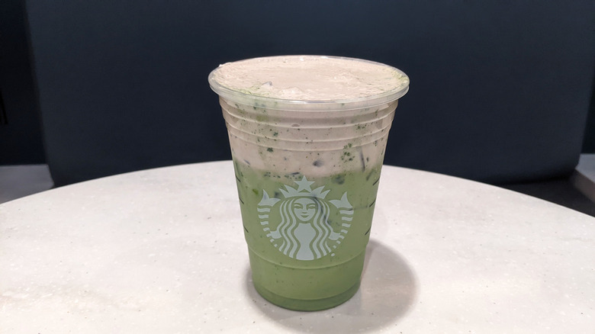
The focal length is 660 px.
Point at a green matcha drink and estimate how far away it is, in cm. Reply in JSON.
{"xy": [307, 168], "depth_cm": 32.6}
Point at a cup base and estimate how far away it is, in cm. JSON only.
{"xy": [307, 302], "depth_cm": 36.3}
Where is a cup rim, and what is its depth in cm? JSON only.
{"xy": [309, 104], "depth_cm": 30.8}
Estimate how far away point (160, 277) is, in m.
0.387
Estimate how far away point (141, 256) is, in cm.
40.8
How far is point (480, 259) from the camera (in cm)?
40.8
